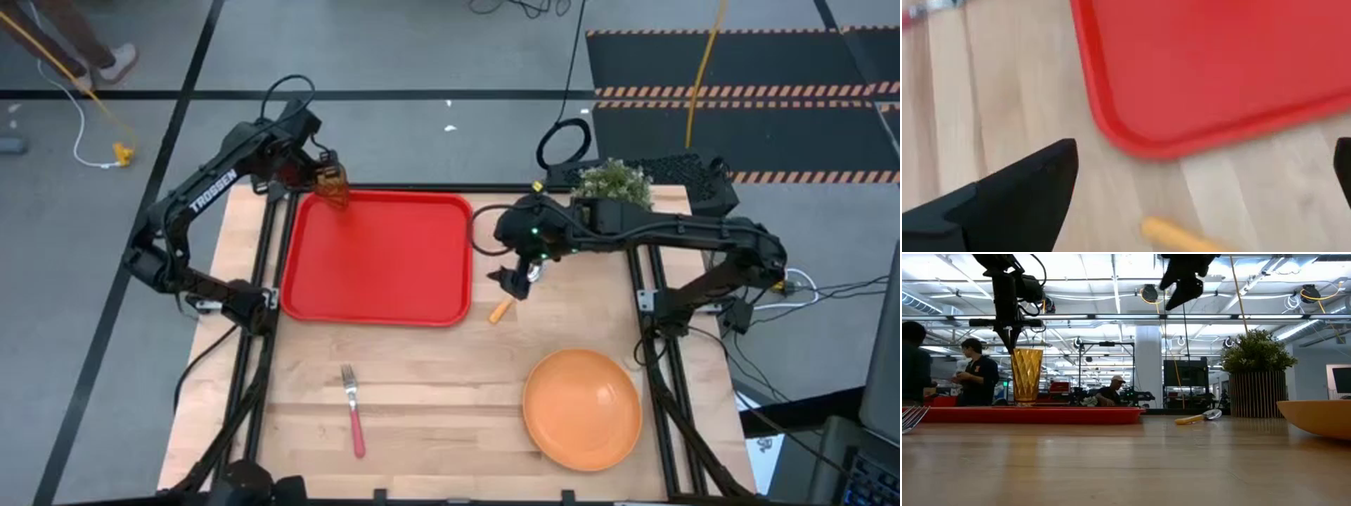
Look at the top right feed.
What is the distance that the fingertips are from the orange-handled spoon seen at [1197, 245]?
23.5 centimetres.
